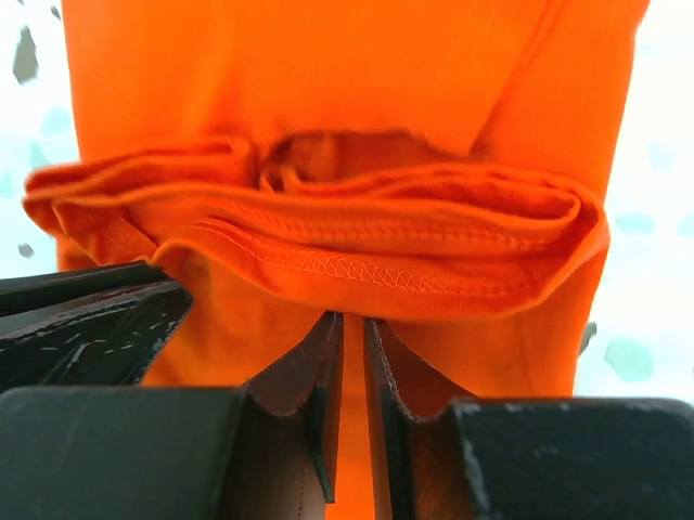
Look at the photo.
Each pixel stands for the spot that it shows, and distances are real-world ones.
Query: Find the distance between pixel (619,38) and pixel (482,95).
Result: ~1.6 in.
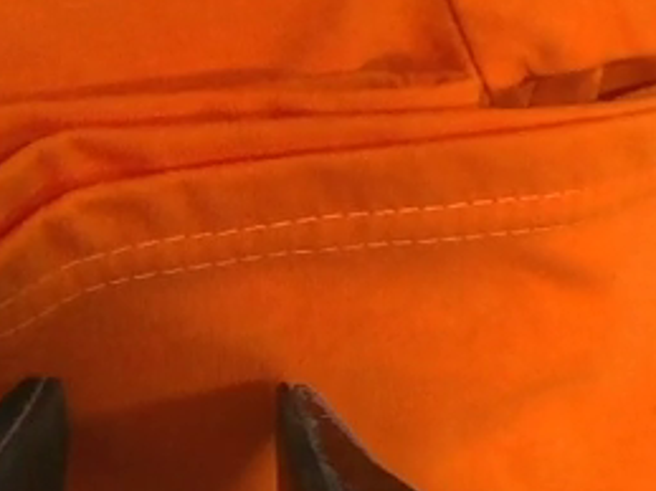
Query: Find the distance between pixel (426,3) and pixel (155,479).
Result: ~3.3 in.
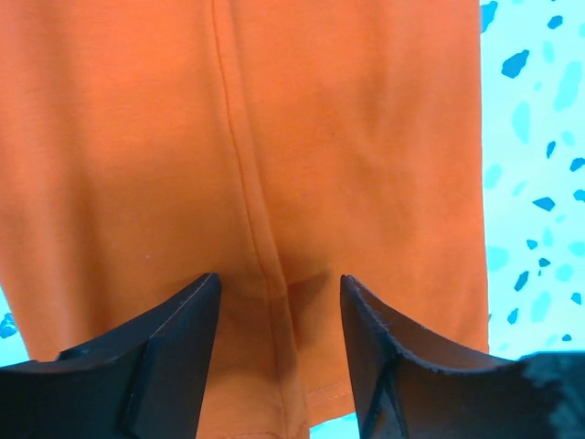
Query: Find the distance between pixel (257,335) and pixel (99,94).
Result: ~4.5 in.
